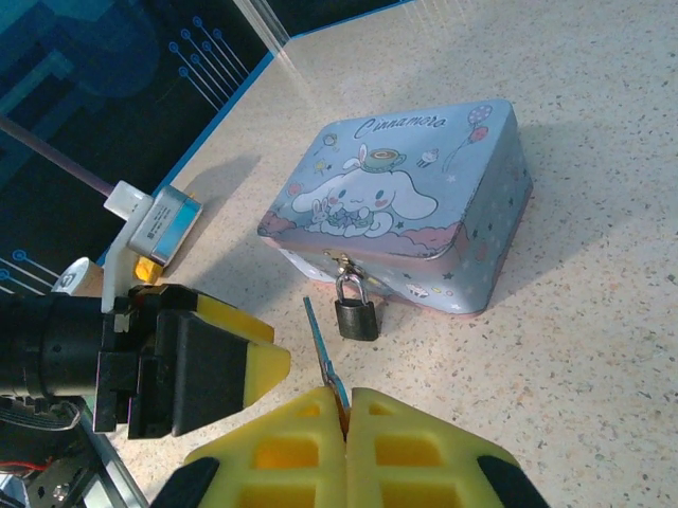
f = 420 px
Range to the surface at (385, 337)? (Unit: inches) Approximately 11.9 in.
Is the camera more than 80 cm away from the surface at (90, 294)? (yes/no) No.
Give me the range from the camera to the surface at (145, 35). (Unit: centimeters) 72.8 cm from the camera.
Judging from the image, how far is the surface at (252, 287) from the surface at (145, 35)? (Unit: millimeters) Around 583 mm.
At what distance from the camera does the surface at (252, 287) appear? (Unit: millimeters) 422 mm or so.
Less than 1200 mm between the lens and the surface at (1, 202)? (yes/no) Yes.
